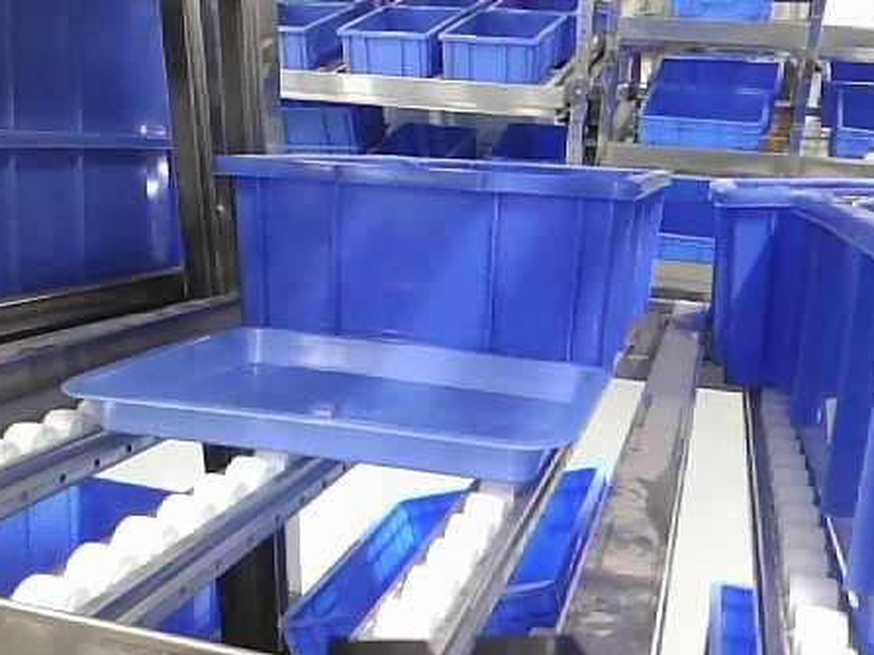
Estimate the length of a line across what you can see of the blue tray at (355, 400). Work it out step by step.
Real size ~ 33.2 cm
Endpoints: (97, 370), (583, 428)
Apparent size = sqrt((583 - 97)**2 + (428 - 370)**2) = 489 px
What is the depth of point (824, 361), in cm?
64.1
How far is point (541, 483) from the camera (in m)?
0.576
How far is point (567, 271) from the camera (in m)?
0.798
